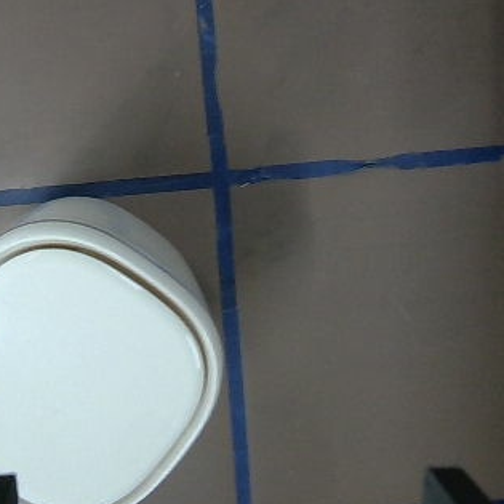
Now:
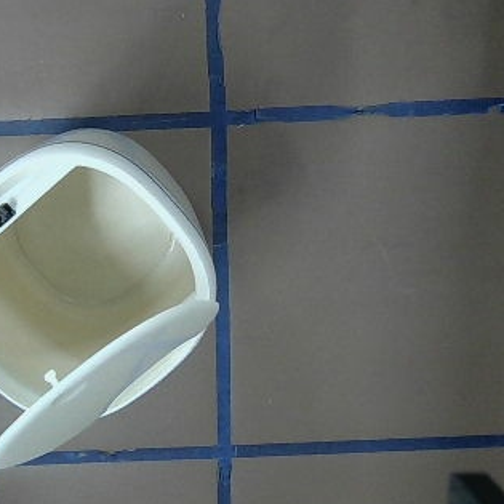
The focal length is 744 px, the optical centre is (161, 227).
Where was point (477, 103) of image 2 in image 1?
[490, 151]
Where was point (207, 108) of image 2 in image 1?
[208, 167]
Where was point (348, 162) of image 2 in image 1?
[358, 218]
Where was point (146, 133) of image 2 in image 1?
[144, 198]
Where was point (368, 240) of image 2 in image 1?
[385, 299]
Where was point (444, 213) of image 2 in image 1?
[462, 266]
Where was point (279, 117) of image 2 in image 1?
[283, 175]
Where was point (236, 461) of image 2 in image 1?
out of view
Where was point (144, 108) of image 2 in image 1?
[142, 171]
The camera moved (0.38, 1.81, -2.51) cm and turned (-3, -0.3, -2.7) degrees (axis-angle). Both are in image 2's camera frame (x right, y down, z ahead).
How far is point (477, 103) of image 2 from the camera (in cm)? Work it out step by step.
Match in image 1: (490, 151)
Lens distortion: small
Without the rotation = (490, 151) rotated by (3, 0.3, 2.7) degrees = (501, 127)
Parallax in x = 501 - 477 = 24 px
Pixels from centre = 501 - 161 = 340 px
Depth = (focal length * move right - pixels from centre * move ahead) / parallax = (744 * 0.38 - 340 * (-2.51)) / 24 = (282.72 - (-853.4)) / 24 = 1136.12 / 24 = 47.3 cm
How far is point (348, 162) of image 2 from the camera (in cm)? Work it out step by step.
Match in image 1: (358, 218)
Lens distortion: small
Without the rotation = (358, 218) rotated by (3, 0.3, 2.7) degrees = (364, 188)
Parallax in y = 188 - 162 = 26 px
Pixels from centre = 188 - 227 = -39 px
Depth = (focal length * move down - pixels from centre * move ahead) / parallax = (744 * 1.81 - (-39) * (-2.51)) / 26 = (1346.64 - 97.89) / 26 = 1248.75 / 26 = 48.0 cm
